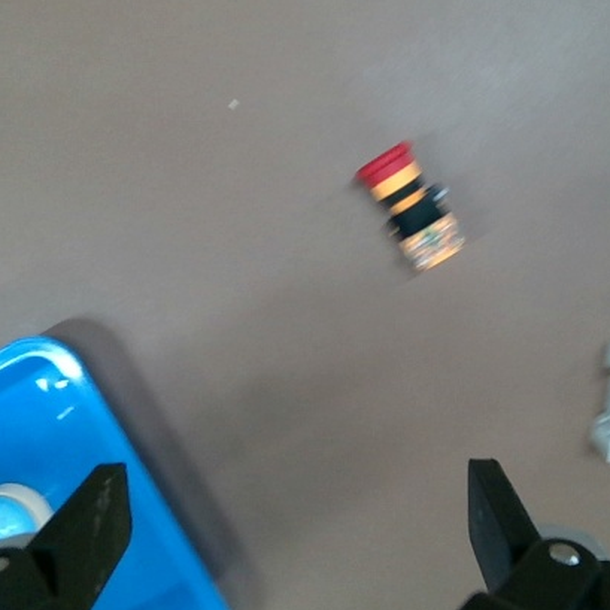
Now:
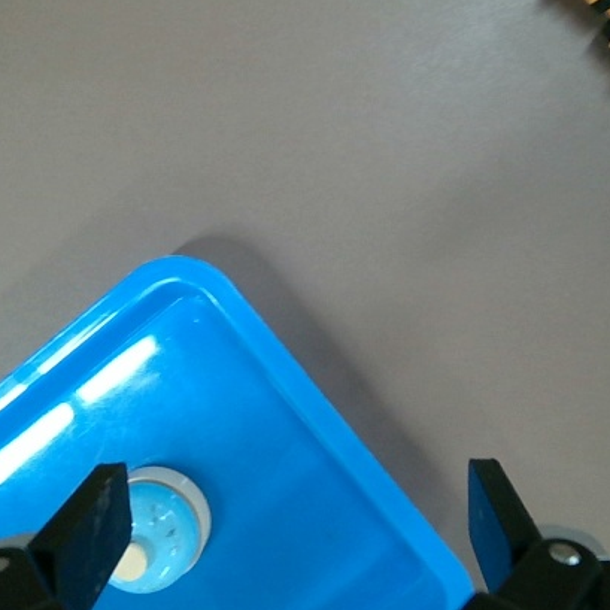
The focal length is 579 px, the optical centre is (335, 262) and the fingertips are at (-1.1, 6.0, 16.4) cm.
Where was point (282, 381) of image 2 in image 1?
[105, 442]
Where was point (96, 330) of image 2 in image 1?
out of view
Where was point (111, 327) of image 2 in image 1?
out of view
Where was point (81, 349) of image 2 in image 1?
out of view
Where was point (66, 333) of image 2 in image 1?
out of view
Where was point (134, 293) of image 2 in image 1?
[9, 358]
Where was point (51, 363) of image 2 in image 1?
out of view
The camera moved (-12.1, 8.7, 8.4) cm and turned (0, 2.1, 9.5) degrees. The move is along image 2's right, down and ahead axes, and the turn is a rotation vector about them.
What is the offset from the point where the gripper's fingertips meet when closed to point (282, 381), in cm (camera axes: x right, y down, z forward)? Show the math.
In image 1: (105, 442)
Lens distortion: small
Without the rotation = (105, 442) rotated by (0, -2.1, -9.5) degrees = (114, 482)
Parallax in x = 114 - 282 = -168 px
Pixels from centre = 114 - 335 = -221 px
Depth = (focal length * move right - pixels from centre * move ahead) / parallax = (579 * (-12.1) - (-221) * 8.4) / (-168) = (-7005.9 - (-1856.4)) / (-168) = -5149.5 / (-168) = 30.7 cm
Right of the camera = (x - centre x) * depth / focal length = (282 - 335) * 30.7 / 579 = -2.8 cm
Down from the camera = (y - centre y) * depth / focal length = (381 - 262) * 30.7 / 579 = 6.3 cm
Offset = (right, down, depth) - fingertips = (-2.8, 6.3, 30.7) - (-1.1, 6.0, 16.4) = (-1.7, 0.3, 14.3) cm
Would the fingertips close on that exact spot? no
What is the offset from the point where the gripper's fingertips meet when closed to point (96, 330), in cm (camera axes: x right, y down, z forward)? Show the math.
In image 1: out of view, so can't triangulate
Estimated depth ~ 29.6 cm
Right of the camera = (x - centre x) * depth / focal length = (96 - 335) * 29.6 / 579 = -12.2 cm
Down from the camera = (y - centre y) * depth / focal length = (330 - 262) * 29.6 / 579 = 3.5 cm
Offset = (right, down, depth) - fingertips = (-12.2, 3.5, 29.6) - (-1.1, 6.0, 16.4) = (-11.1, -2.5, 13.2) cm
Would the fingertips close on that exact spot? no
